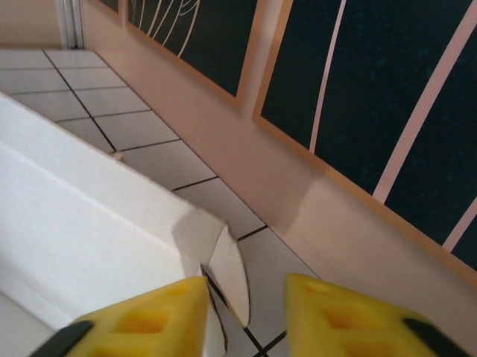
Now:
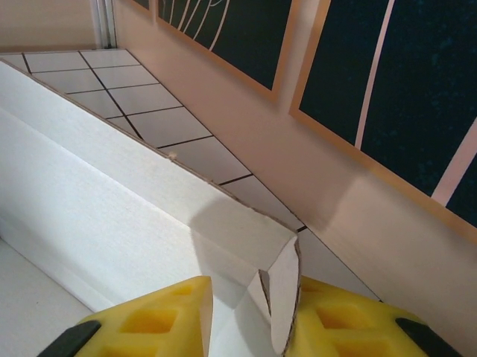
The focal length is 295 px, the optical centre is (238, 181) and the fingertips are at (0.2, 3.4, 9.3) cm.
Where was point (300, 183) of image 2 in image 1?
[263, 185]
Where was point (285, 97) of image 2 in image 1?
[248, 104]
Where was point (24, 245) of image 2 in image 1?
out of view
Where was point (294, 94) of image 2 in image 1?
[256, 101]
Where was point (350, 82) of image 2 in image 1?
[305, 92]
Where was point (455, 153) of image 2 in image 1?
[390, 157]
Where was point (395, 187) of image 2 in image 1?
[344, 188]
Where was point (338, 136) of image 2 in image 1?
[295, 141]
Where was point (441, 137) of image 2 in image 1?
[379, 142]
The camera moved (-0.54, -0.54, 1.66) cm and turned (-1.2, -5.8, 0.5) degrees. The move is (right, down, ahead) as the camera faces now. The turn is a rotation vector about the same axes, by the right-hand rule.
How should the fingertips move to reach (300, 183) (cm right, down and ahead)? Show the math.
Same point in image 1: (263, 185)
Lens distortion: small
Without the rotation = (263, 185) rotated by (1.2, 5.8, -0.5) degrees = (293, 178)
Disparity in x = 293 - 300 = -7 px, too small to triangulate
Estimated depth ≈ 31.1 cm
Right of the camera = (x - centre x) · depth / focal length = (300 - 238) · 31.1 / 295 = 6.5 cm
Down from the camera = (y - centre y) · depth / focal length = (183 - 181) · 31.1 / 295 = 0.2 cm
From the fingertips = (right, down, depth) - fingertips = (6.5, 0.2, 31.1) - (0.2, 3.4, 9.3) = (6.3, -3.2, 21.8) cm
Between the fingers? no
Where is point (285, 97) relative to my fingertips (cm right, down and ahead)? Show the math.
Same point in image 1: (248, 104)
Lens distortion: small
Without the rotation = (248, 104) rotated by (1.2, 5.8, -0.5) degrees = (278, 96)
Disparity in x = 278 - 285 = -7 px, too small to triangulate
Estimated depth ≈ 29.7 cm
Right of the camera = (x - centre x) · depth / focal length = (285 - 238) · 29.7 / 295 = 4.7 cm
Down from the camera = (y - centre y) · depth / focal length = (97 - 181) · 29.7 / 295 = -8.5 cm
From the fingertips = (right, down, depth) - fingertips = (4.7, -8.5, 29.7) - (0.2, 3.4, 9.3) = (4.5, -11.9, 20.4) cm
Between the fingers? no
